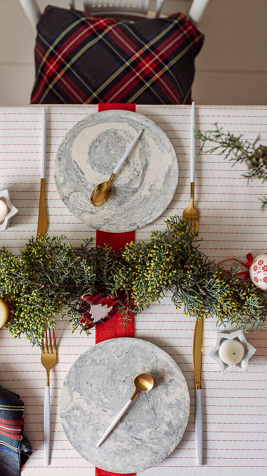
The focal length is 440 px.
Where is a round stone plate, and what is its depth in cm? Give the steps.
Pixel: (130, 181)
Edge pixels: (60, 145), (172, 195)
Span in the image = √((172 − 60)² + (195 − 145)²) = 123 px
True span ≈ 20.4 cm
Depth = focal length × true span ÷ span in the image = 440 × 20.4 ÷ 123 = 73.0 cm
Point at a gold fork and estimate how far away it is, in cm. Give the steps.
Pixel: (191, 208)
Edge pixels: (193, 101), (196, 238)
Span in the image = √((196 − 193)² + (238 − 101)²) = 137 px
True span ≈ 22.9 cm
Depth = focal length × true span ÷ span in the image = 440 × 22.9 ÷ 137 = 73.5 cm
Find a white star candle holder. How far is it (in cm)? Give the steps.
Pixel: (244, 343)
Edge pixels: (224, 331), (242, 371)
Span in the image = √((242 − 224)² + (371 − 331)²) = 44 px
True span ≈ 7.1 cm
Depth = focal length × true span ÷ span in the image = 440 × 7.1 ÷ 44 = 71.0 cm
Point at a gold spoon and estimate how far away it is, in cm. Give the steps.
Pixel: (106, 186)
Edge pixels: (94, 205), (142, 129)
Span in the image = √((142 − 94)² + (205 − 129)²) = 90 px
True span ≈ 14.7 cm
Depth = focal length × true span ÷ span in the image = 440 × 14.7 ÷ 90 = 71.9 cm
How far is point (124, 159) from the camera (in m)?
0.719
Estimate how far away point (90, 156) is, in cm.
72.5
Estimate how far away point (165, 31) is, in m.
0.819
